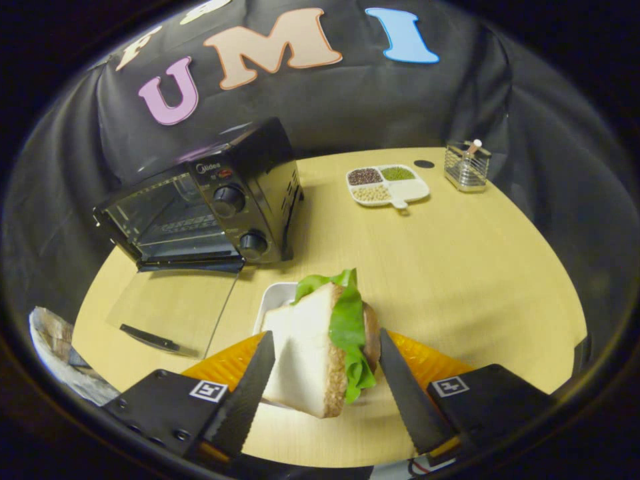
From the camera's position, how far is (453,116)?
463 mm

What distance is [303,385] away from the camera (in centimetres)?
11.1

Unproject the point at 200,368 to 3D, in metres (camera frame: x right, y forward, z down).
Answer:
(-0.063, 0.081, 0.075)

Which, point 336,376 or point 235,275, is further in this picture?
point 235,275

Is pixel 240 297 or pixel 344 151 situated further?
pixel 344 151

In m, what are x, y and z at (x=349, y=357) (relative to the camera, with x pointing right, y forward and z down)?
(0.018, 0.114, 0.082)

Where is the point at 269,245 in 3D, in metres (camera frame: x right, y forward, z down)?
(-0.063, 0.271, 0.008)

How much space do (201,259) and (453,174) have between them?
500 mm

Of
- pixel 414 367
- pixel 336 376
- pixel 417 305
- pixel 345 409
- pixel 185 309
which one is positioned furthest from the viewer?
pixel 185 309

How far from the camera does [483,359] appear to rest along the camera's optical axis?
0.482 ft

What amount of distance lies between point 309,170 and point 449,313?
47.3 cm

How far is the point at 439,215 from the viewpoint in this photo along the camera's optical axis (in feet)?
1.053

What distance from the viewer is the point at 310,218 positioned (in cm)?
37.8

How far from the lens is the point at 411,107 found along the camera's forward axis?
466 mm

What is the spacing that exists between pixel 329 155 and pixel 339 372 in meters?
0.648

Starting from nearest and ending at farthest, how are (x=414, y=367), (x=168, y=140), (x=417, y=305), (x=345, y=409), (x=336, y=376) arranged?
1. (x=414, y=367)
2. (x=336, y=376)
3. (x=345, y=409)
4. (x=417, y=305)
5. (x=168, y=140)

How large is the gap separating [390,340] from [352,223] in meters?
0.252

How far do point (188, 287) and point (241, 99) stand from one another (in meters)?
0.603

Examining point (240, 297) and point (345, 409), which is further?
point (240, 297)

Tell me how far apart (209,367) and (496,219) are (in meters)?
0.435

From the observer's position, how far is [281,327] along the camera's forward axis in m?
0.163

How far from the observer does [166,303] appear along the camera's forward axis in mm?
285

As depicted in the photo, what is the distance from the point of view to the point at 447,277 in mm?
237
